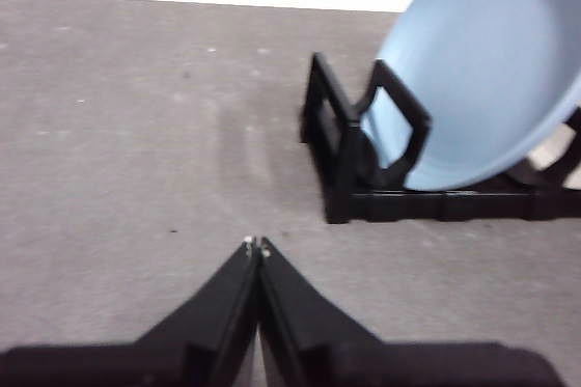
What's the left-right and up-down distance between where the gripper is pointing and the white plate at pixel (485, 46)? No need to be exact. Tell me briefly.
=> Just 16 cm right and 3 cm up.
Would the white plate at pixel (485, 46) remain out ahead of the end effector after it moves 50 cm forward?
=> nope
